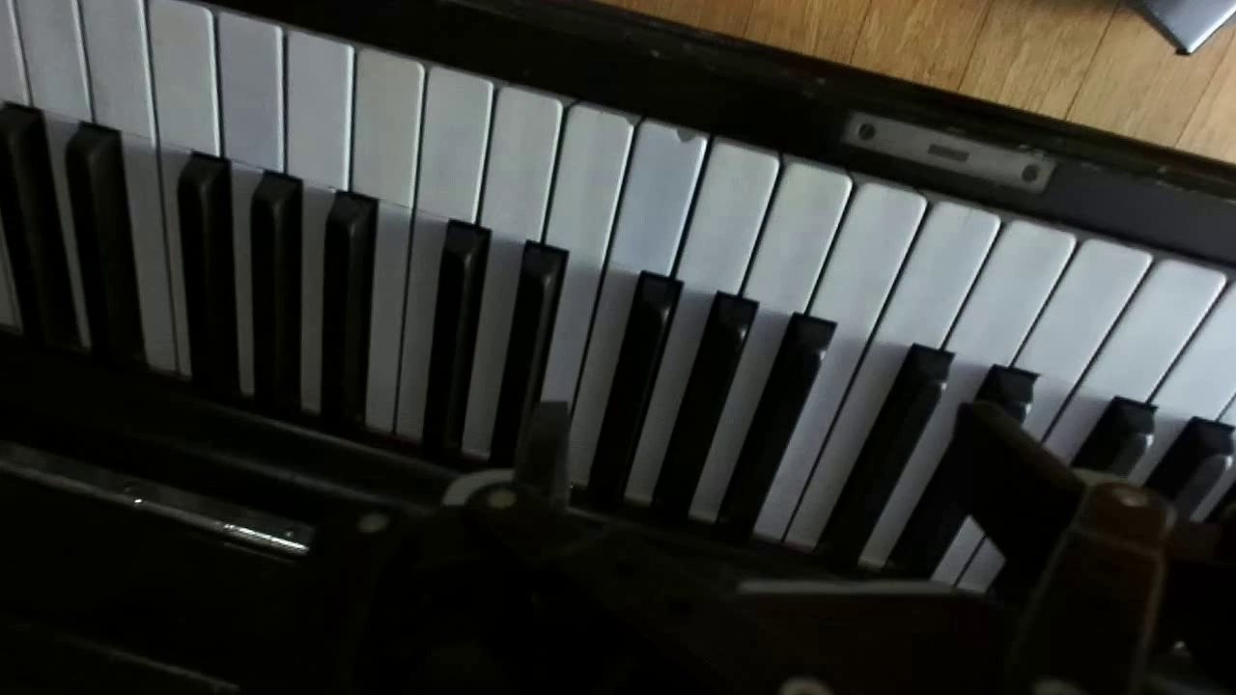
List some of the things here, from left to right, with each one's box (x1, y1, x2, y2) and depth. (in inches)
- gray metal object: [0, 441, 315, 556], 9.8 in
- gray metal object: [843, 112, 1055, 193], 9.1 in

